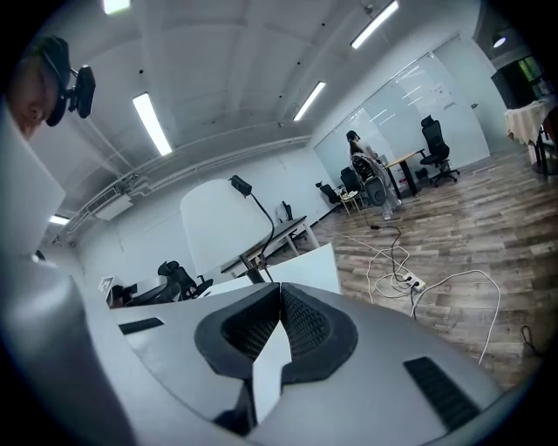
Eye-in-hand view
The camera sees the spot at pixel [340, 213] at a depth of 3.8 m.
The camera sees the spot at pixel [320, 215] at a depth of 4.4 m.
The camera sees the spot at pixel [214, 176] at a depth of 3.3 m.
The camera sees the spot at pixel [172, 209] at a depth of 2.7 m.
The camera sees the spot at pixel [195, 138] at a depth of 3.0 m.
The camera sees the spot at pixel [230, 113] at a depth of 2.8 m.
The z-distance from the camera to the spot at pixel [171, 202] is 2.7 m.
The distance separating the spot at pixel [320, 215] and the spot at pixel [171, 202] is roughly 4.5 m.
